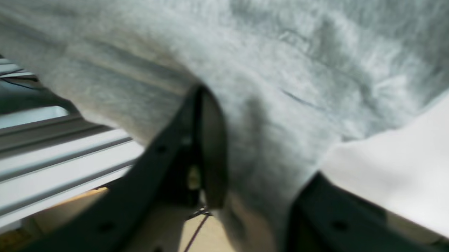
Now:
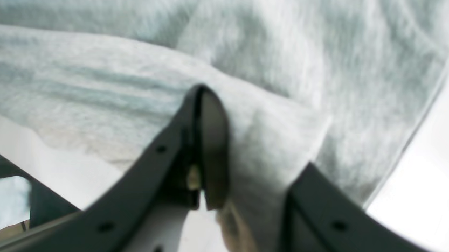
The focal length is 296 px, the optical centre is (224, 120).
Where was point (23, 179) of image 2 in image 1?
[64, 109]
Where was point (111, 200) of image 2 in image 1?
on the gripper
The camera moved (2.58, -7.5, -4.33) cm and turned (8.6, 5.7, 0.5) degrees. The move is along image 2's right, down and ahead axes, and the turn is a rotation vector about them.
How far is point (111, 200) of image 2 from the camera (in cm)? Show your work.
In image 1: it moves with the camera, so can't triangulate
Depth ≈ 6.8 cm
